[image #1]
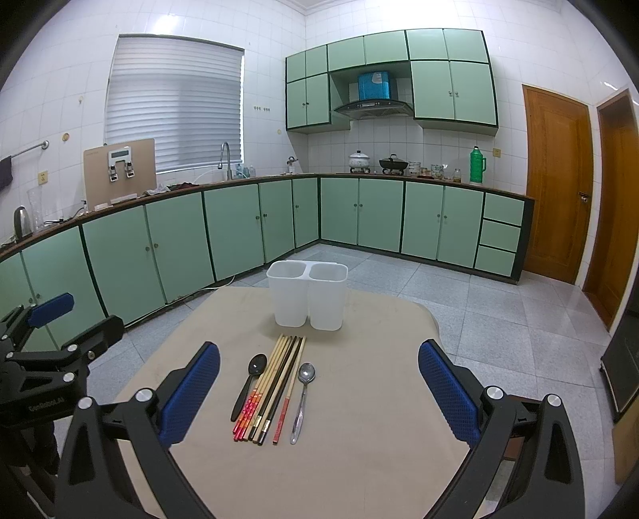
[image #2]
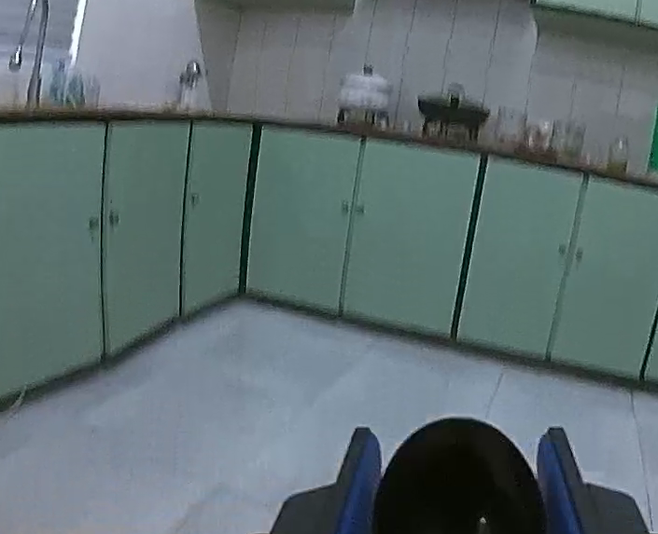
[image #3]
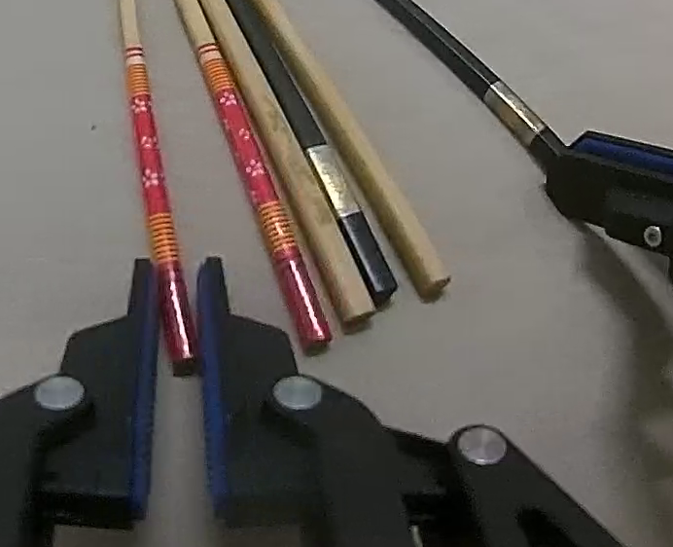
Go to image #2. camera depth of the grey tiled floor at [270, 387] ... 171.7 cm
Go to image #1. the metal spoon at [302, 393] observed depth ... 33.8 cm
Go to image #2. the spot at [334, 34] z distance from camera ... 268.5 cm
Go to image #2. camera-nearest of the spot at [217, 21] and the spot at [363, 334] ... the spot at [363, 334]
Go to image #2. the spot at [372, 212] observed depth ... 218.0 cm
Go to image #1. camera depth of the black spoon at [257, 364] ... 38.3 cm
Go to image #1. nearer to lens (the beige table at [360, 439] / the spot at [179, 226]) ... the beige table at [360, 439]
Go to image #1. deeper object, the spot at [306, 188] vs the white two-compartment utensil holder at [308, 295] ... the spot at [306, 188]
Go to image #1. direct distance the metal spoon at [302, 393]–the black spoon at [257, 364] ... 9.6 cm
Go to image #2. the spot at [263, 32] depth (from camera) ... 284.2 cm
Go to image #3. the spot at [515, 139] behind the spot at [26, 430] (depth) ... 9.5 cm
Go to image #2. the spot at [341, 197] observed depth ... 222.4 cm
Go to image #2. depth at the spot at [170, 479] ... 121.0 cm
